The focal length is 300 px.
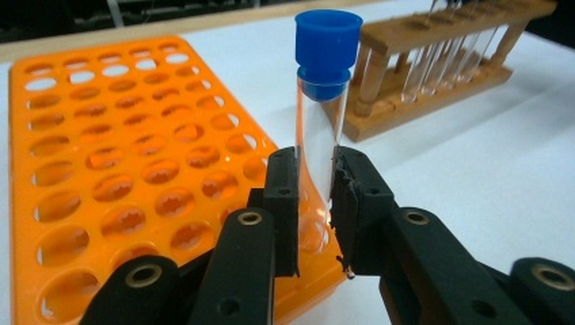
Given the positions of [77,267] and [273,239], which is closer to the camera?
[273,239]

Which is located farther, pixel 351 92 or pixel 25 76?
pixel 351 92

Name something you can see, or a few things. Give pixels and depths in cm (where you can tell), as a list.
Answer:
- orange rack (122, 136): 16.5 cm
- blue cap (327, 46)

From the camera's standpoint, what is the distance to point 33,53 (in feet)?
1.12

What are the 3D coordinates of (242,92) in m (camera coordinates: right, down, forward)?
(-0.045, -0.069, 0.289)

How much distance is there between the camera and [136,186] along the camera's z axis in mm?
142

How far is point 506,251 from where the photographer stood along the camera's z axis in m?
0.19

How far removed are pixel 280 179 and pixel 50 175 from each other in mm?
127

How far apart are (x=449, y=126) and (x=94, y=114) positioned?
0.947ft

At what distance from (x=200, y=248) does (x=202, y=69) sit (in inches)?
5.79

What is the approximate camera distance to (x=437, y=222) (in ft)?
0.23

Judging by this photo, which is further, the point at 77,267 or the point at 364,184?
the point at 77,267

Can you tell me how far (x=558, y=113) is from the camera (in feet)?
1.01

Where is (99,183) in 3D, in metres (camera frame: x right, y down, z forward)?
(-0.091, 0.010, 0.141)

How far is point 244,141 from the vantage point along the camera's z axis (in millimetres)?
171

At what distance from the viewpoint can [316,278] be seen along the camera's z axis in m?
0.12

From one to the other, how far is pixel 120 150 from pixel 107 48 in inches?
4.94

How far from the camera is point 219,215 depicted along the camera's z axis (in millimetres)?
134
